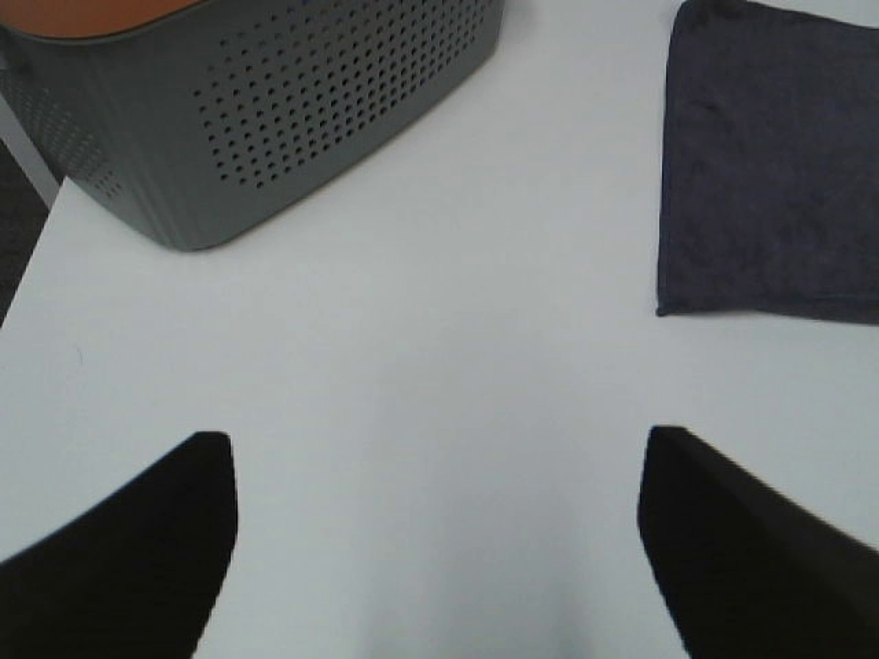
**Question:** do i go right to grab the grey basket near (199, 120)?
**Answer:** No.

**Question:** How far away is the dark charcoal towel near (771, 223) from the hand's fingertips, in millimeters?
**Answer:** 428 millimeters.

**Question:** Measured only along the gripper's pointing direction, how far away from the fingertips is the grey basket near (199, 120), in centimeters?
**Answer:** 27.3 centimeters.

